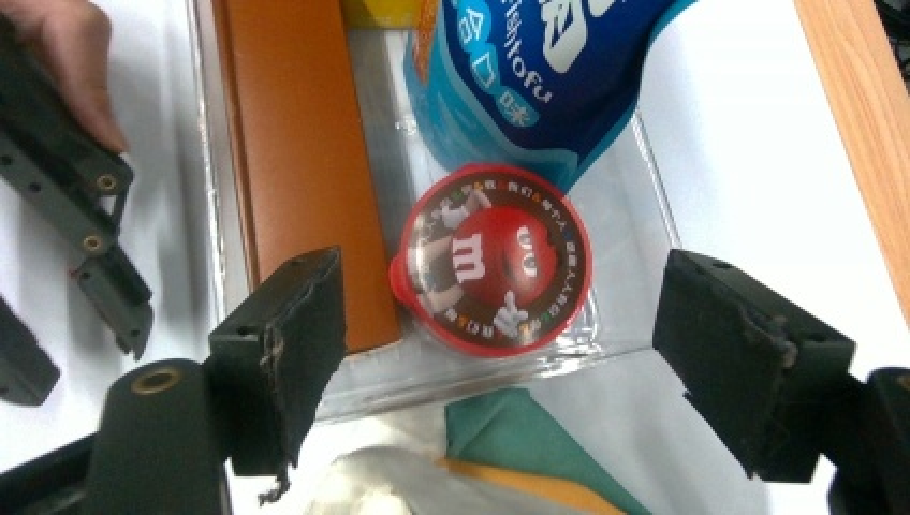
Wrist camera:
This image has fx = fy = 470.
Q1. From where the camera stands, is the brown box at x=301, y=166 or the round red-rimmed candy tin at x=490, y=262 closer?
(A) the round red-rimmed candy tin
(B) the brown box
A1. A

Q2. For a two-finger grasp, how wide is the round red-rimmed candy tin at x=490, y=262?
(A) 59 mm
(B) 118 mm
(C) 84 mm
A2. A

